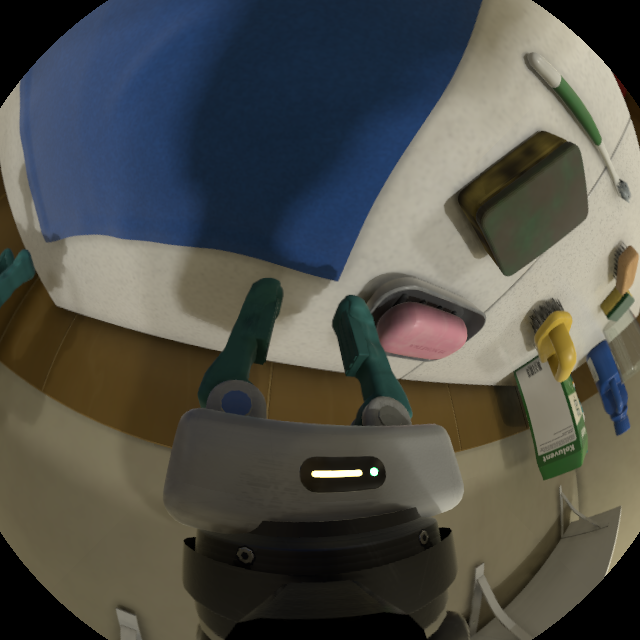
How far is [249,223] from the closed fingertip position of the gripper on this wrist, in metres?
0.064

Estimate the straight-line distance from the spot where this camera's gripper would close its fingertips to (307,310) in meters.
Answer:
0.079

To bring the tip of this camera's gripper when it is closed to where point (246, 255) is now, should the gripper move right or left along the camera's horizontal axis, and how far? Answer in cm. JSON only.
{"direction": "left", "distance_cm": 4.4}

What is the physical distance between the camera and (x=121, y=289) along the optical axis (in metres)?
0.171

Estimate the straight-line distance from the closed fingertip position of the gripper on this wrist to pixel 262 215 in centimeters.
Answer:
6.2

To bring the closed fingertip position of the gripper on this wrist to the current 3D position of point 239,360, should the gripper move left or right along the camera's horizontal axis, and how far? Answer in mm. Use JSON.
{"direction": "left", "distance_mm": 22}

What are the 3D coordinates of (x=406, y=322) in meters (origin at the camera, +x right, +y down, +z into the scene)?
(0.063, 0.002, 0.160)

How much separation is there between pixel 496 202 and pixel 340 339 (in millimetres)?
113

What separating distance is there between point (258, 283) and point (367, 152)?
88mm

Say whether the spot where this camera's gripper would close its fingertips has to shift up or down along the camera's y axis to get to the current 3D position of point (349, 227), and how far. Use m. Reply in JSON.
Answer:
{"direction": "up", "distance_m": 0.048}

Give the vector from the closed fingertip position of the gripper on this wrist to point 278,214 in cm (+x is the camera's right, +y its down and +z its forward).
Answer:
(-1.9, -5.4, 0.3)

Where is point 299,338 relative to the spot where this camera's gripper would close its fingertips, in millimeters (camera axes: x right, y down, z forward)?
(-15, 27, 114)

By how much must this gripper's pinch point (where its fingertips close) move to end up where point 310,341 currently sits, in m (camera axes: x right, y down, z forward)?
(-0.004, 0.030, 0.118)

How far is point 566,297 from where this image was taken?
0.586 feet

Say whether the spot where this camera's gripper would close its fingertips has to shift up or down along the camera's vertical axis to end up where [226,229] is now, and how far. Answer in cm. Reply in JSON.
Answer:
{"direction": "up", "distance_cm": 5.0}

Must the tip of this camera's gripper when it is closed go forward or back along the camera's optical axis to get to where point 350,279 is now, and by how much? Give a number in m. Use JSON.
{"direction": "forward", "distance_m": 0.051}

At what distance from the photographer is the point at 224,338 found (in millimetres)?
237

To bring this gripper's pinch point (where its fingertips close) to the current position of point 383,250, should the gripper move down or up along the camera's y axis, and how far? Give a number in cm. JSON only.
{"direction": "up", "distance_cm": 4.0}

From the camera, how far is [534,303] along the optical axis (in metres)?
0.190
